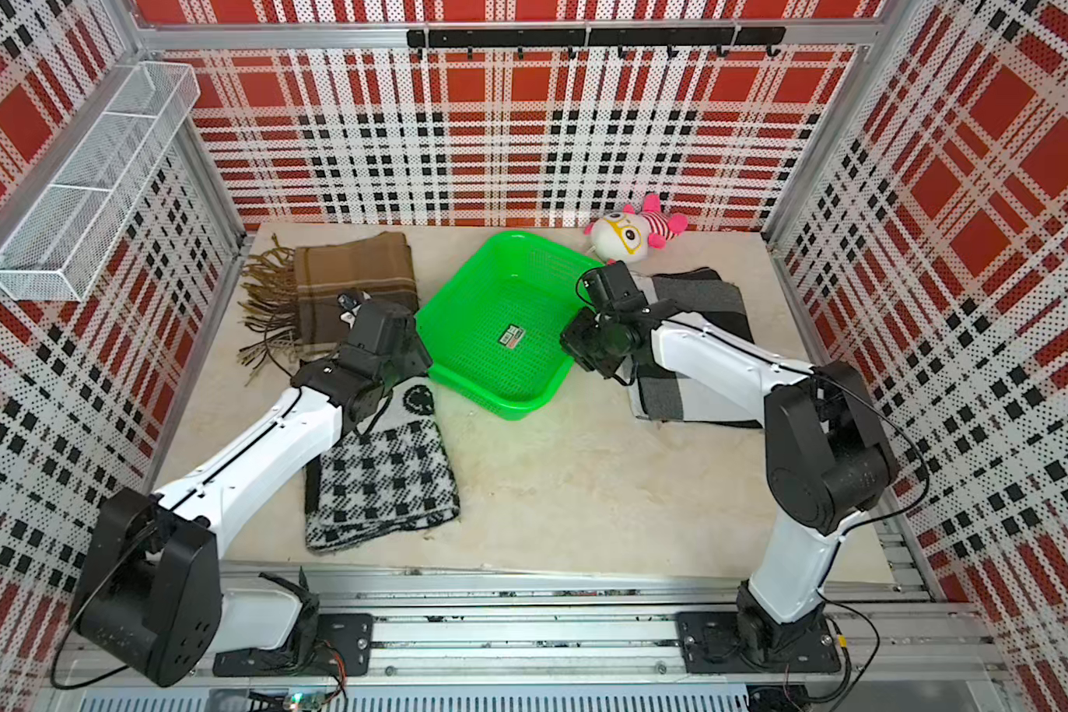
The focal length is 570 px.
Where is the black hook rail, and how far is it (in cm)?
(519, 38), 89.4 cm
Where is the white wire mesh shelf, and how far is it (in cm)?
(54, 253), 69.5 cm
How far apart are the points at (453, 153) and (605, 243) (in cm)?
35.3
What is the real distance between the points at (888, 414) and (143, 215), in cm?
128.6
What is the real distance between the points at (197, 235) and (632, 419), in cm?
90.7
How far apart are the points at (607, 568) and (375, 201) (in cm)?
83.8
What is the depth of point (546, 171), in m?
1.182
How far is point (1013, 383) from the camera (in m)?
0.721
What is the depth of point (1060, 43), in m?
0.658
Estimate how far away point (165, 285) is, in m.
1.023
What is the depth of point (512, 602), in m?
0.804
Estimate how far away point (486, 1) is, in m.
0.888
